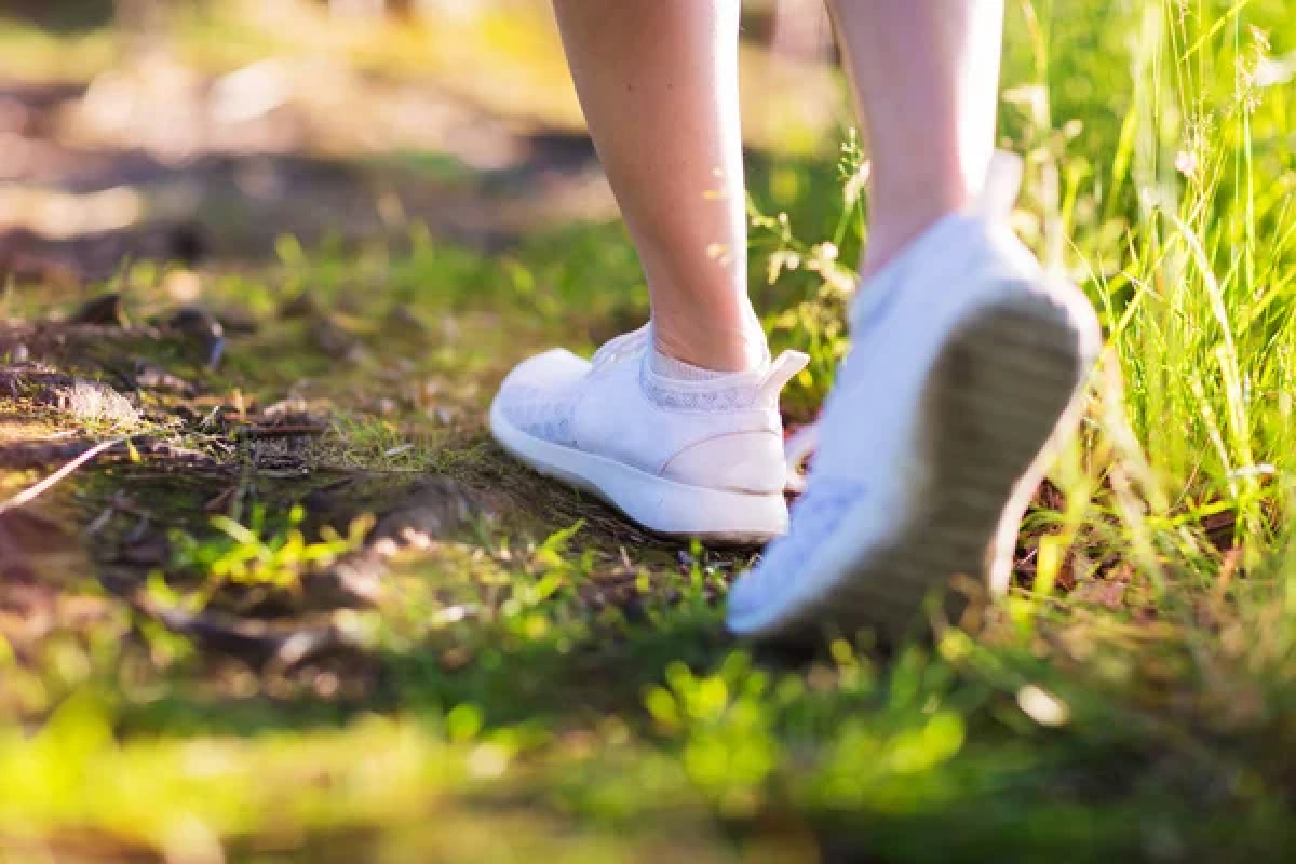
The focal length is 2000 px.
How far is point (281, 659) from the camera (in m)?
1.027
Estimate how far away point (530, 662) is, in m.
1.052
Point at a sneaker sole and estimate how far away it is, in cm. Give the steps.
Location: (966, 484)
Edges: (798, 640), (1083, 299)
Apparent size = sqrt((1083 - 798)^2 + (640 - 299)^2) = 444 px
Physical size: about 22.5 cm
Depth = focal length * physical size / apparent size = 2000 * 22.5 / 444 = 101.4 cm
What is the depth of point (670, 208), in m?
1.279
